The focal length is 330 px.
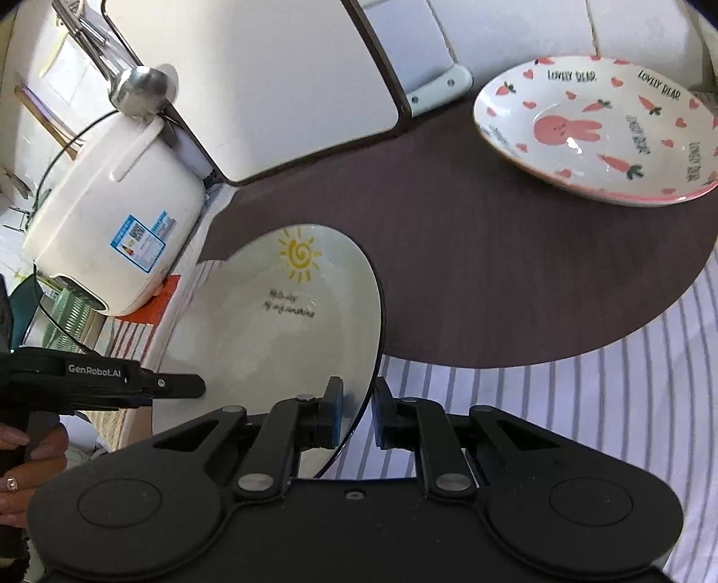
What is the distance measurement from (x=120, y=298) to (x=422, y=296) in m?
0.38

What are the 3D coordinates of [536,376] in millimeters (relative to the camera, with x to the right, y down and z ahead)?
(87, 32, 140)

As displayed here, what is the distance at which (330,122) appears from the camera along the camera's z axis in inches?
12.04

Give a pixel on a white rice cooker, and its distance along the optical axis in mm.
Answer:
(117,215), 316 mm

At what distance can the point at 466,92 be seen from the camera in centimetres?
26.1

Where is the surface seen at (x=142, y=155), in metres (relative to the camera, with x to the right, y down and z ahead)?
(-0.270, -0.196, 0.332)

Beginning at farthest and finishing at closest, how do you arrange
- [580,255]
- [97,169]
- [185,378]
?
[97,169]
[185,378]
[580,255]

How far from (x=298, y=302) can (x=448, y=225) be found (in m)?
0.11

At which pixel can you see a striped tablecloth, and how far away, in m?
[584, 381], 0.126 m

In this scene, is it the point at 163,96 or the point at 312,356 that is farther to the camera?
the point at 163,96

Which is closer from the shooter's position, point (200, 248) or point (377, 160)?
point (377, 160)

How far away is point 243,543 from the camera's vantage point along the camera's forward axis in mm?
41

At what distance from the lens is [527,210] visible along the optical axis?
185 millimetres

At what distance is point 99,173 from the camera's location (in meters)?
0.28

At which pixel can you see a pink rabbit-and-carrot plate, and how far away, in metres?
(597, 130), 0.176 metres

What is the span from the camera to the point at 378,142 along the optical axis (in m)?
0.30

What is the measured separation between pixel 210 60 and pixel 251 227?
20.6 cm

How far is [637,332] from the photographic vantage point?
0.392 ft

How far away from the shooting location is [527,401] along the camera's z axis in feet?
0.45

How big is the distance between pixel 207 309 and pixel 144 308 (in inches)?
9.69
